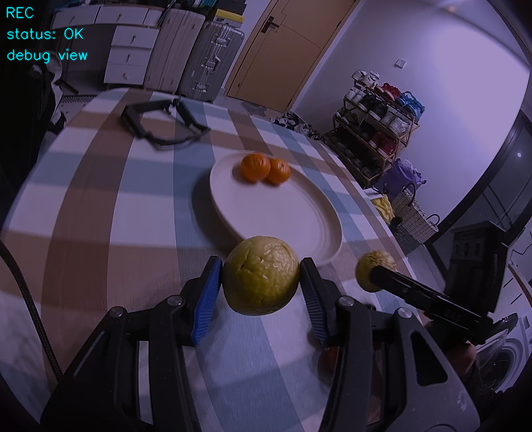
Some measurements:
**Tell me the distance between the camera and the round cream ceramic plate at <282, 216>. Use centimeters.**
~27.6 centimetres

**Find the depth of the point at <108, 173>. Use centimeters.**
~18.8 centimetres

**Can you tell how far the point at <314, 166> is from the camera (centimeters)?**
~46.5 centimetres

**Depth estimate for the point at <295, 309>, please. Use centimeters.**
~18.8 centimetres

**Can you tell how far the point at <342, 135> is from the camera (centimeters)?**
~172.1 centimetres

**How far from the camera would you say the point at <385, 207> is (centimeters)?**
~84.2 centimetres

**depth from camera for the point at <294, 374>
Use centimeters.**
~13.6 centimetres

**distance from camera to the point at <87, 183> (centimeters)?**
~16.4 centimetres

